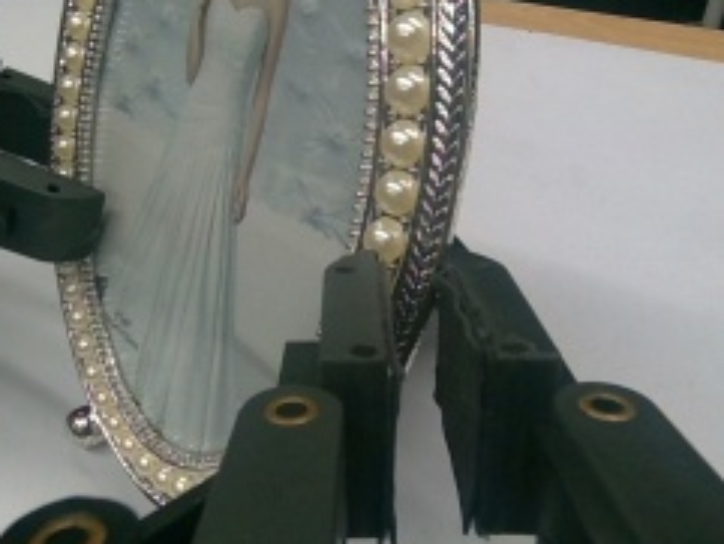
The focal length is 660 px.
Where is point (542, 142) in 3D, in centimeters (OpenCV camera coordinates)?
(8.4, -6.1, 30.6)

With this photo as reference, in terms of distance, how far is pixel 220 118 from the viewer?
0.16m

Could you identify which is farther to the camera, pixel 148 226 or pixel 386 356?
pixel 148 226

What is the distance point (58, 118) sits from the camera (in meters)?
0.19

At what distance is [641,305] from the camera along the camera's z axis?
0.23 meters

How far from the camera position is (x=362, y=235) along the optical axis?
116mm

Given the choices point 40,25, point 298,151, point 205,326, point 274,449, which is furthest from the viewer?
point 40,25

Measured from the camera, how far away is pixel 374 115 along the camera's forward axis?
0.361ft

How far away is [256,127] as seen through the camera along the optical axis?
0.493 feet

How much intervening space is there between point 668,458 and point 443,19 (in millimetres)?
68

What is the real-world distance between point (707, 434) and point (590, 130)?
0.555ft

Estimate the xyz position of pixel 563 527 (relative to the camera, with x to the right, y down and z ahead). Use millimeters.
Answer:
(22, 28, 71)

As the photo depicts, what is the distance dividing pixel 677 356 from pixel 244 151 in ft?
0.49

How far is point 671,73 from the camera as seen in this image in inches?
13.79

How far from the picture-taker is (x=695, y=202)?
265 millimetres

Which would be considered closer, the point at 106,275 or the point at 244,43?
the point at 244,43

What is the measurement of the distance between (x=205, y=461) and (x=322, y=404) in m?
0.10

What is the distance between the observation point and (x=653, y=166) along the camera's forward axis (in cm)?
28.6

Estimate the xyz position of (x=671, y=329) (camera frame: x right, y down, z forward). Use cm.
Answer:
(10.2, 1.9, 21.6)

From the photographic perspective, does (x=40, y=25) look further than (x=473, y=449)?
Yes

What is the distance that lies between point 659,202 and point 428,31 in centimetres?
20.0

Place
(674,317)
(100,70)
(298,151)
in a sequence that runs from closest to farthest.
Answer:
(298,151)
(100,70)
(674,317)

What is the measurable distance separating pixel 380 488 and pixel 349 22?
84mm
